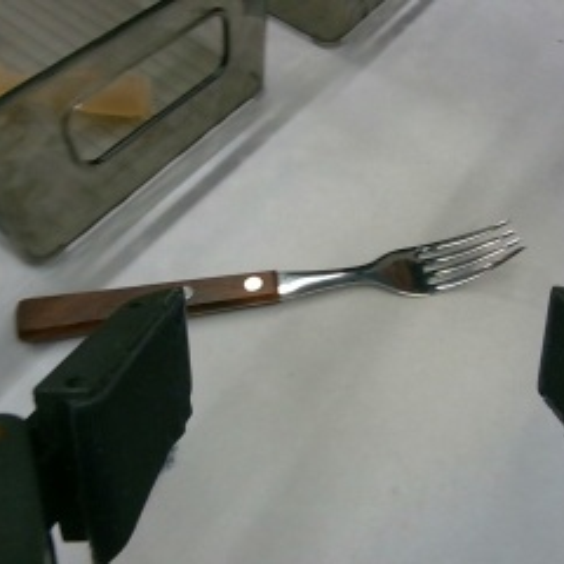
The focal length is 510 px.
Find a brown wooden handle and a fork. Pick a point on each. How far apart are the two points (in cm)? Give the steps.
Brown wooden handle: pixel (62, 316), depth ≈ 18.9 cm
Fork: pixel (424, 269), depth ≈ 22.6 cm
Difference in the image plane ≈ 14.3 cm
Depth difference = 22.6 - 18.9 = 3.7 cm
Total distance = √(difference in the image plane² + depth difference²) = √(14.3² + 3.7²) = 14.8 cm
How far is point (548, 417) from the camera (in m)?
0.202
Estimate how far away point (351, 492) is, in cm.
18.0
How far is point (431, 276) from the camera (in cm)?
22.5
